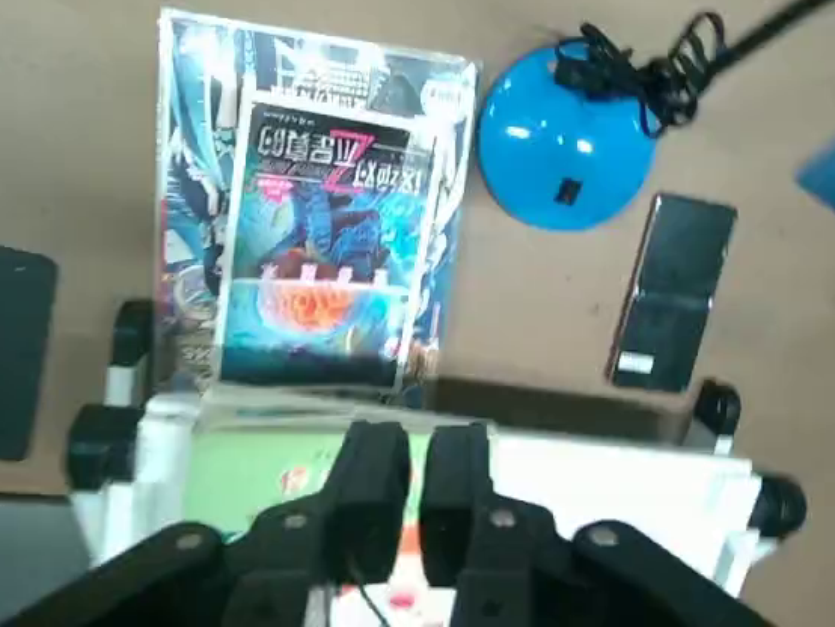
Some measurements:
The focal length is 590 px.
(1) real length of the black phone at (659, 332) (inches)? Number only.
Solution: 6.5
